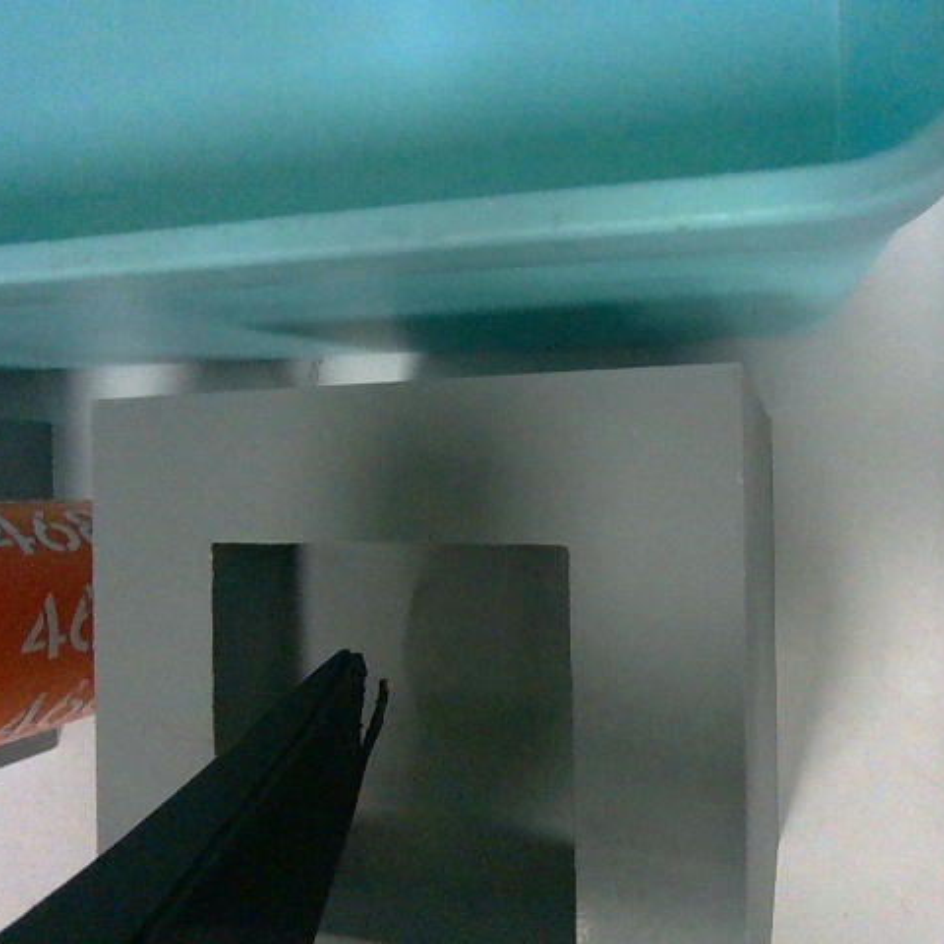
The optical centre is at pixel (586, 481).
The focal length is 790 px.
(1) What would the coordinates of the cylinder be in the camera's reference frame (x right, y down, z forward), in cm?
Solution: (-10.1, 1.3, 13.9)
